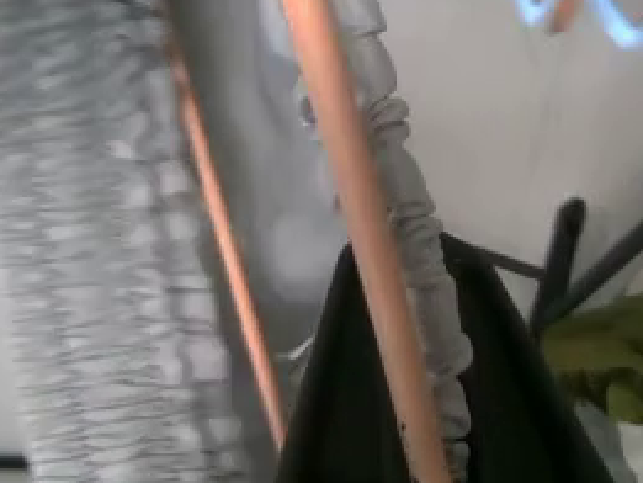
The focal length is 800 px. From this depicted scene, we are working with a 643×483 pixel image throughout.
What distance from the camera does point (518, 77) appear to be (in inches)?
50.38

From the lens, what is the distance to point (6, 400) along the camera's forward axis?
1095 mm

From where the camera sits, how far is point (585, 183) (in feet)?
4.00

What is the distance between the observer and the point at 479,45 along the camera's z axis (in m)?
1.30

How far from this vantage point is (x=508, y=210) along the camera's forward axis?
1.20 meters
